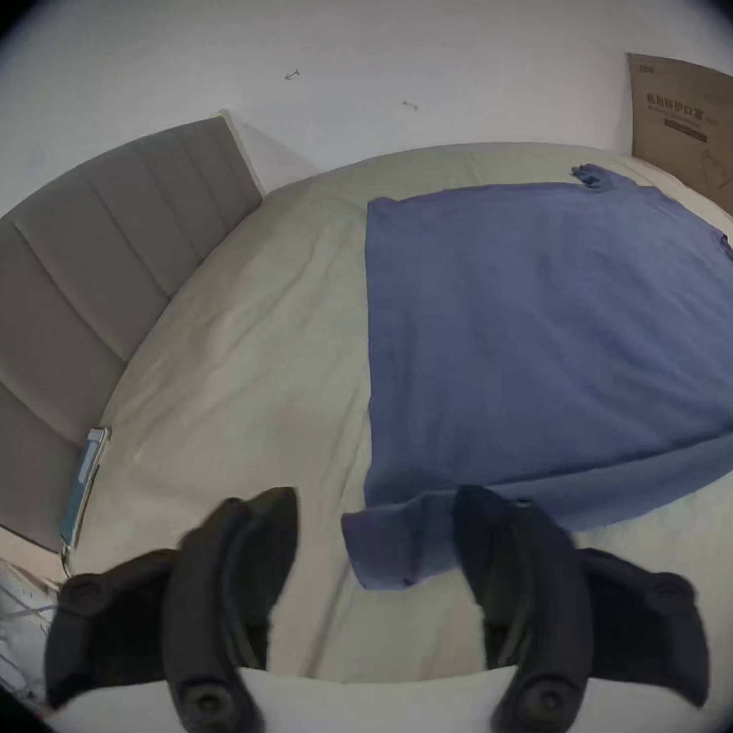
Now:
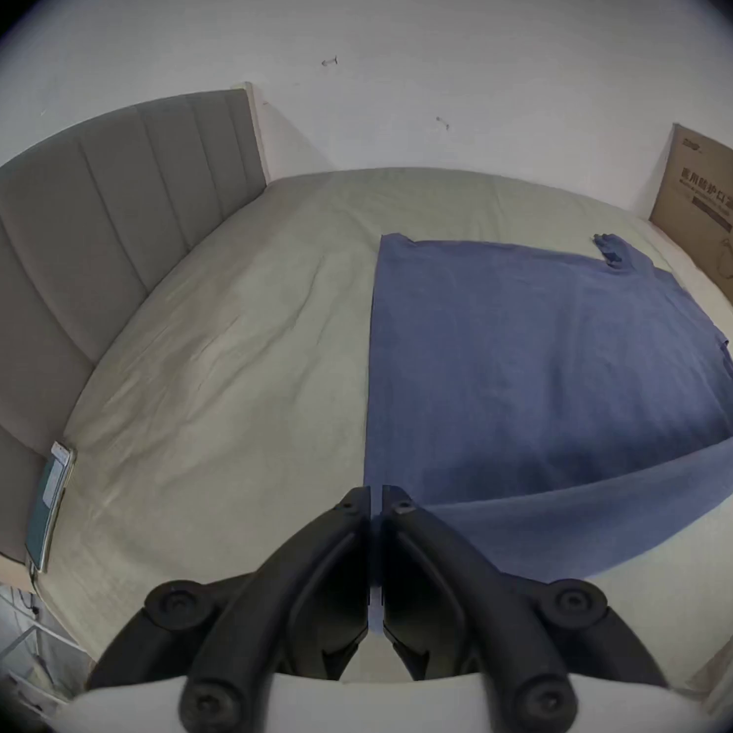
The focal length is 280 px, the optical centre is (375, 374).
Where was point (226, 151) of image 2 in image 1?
[217, 173]
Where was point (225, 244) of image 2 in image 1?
[232, 247]
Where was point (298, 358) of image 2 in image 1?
[304, 299]
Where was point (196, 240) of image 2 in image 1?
[205, 252]
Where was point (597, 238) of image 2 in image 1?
[575, 171]
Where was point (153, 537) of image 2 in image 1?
[178, 474]
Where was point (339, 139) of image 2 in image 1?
[318, 142]
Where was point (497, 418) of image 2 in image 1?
[491, 300]
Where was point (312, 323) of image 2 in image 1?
[314, 273]
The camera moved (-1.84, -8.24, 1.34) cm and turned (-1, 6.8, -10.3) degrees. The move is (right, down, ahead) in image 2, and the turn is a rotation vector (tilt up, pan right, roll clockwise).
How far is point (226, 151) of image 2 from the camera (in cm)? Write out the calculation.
Same point in image 1: (217, 173)
Lens distortion: too large to triangulate
Depth by eye ≈ 48.9 cm
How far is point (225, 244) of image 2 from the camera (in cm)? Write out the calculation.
Same point in image 1: (232, 247)
Lens distortion: too large to triangulate
Depth by eye ≈ 44.6 cm
